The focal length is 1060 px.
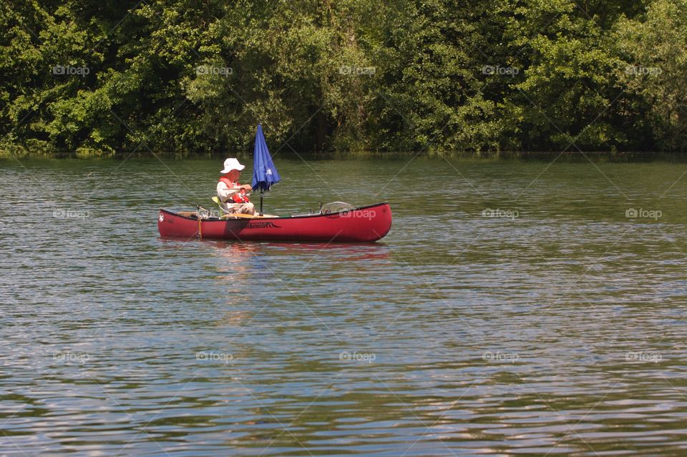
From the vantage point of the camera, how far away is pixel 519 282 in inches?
826

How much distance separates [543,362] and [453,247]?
11.9 meters

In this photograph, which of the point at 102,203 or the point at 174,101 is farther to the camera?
the point at 174,101

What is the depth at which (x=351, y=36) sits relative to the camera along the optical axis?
2655 inches

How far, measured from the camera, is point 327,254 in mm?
25297

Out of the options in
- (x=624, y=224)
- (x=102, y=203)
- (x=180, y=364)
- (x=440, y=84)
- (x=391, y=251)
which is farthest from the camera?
(x=440, y=84)

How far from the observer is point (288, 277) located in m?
22.0

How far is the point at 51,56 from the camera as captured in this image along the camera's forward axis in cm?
7219

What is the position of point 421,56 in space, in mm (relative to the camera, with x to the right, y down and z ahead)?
(4871, -10774, 66688)

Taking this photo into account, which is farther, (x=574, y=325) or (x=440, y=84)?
(x=440, y=84)

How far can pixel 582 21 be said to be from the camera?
6450cm

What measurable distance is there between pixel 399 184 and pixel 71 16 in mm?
38381

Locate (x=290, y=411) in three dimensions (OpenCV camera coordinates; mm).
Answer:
(-602, 2098, 12172)

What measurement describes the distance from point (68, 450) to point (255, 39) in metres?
54.3

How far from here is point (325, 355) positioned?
14.9 meters

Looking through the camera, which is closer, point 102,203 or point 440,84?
point 102,203

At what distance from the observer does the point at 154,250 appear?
26297 mm

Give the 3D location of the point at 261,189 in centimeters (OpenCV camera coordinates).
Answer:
(-221, -106, 2861)

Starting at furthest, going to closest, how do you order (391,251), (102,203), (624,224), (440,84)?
(440,84) > (102,203) > (624,224) > (391,251)

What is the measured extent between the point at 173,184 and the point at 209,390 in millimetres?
33863

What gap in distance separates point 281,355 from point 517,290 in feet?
21.7

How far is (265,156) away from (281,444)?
1829 centimetres

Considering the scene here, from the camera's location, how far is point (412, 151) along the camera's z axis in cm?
6931
